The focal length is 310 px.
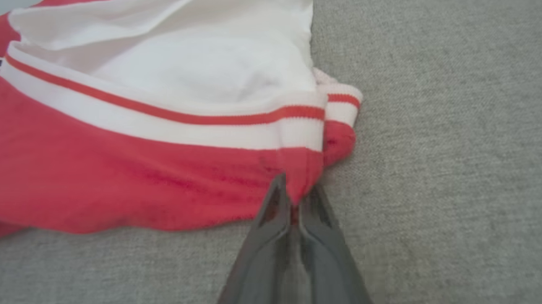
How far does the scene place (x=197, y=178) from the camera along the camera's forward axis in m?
0.108

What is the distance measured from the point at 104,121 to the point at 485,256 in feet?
0.456

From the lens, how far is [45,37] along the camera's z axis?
0.146m

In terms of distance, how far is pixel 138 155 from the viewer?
0.381ft

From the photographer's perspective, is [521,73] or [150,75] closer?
[521,73]

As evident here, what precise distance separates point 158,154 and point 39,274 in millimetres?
57

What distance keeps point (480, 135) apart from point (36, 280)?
0.156 m

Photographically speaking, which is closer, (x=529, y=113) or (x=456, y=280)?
(x=456, y=280)

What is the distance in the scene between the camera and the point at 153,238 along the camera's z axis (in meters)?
0.104

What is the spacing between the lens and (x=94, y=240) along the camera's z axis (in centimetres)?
11.1

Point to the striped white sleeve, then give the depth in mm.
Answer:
(170, 65), 129 mm

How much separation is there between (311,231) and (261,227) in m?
0.013

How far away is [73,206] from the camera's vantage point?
0.113 meters

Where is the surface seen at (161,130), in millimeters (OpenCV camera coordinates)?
(-40, -8, 118)

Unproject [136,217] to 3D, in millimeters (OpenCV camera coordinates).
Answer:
(-46, 23, 108)

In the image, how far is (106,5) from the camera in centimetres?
14.8

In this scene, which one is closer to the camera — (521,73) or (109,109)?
(521,73)

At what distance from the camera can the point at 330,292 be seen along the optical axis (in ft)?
0.204
